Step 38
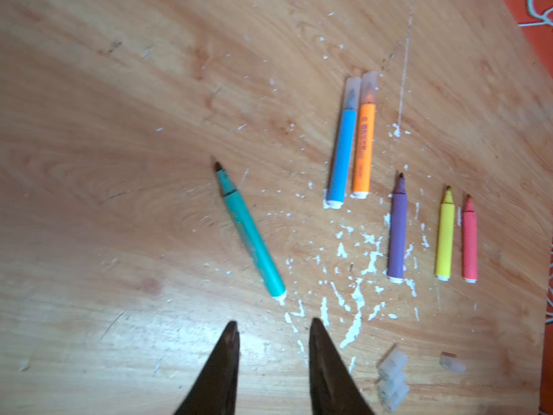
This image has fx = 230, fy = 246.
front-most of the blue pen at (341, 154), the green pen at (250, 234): the green pen
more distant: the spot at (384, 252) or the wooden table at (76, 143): the spot at (384, 252)
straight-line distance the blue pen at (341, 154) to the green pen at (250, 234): 12 cm
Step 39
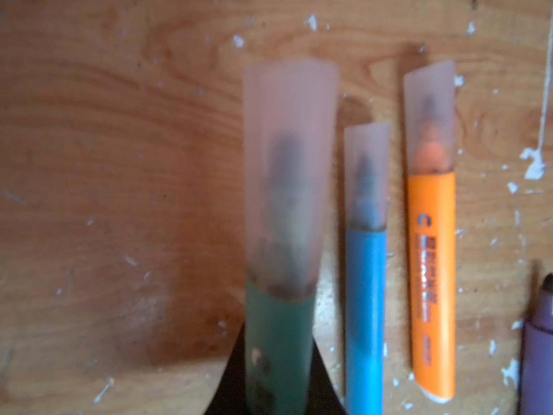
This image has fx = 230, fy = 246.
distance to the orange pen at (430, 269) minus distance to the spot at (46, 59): 3 cm
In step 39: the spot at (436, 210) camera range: 9 cm
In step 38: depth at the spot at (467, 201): 36 cm
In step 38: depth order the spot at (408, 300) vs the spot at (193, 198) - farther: the spot at (408, 300)
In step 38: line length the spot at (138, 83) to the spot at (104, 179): 7 cm
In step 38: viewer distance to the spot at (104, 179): 16 cm
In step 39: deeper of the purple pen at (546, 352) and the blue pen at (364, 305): the purple pen
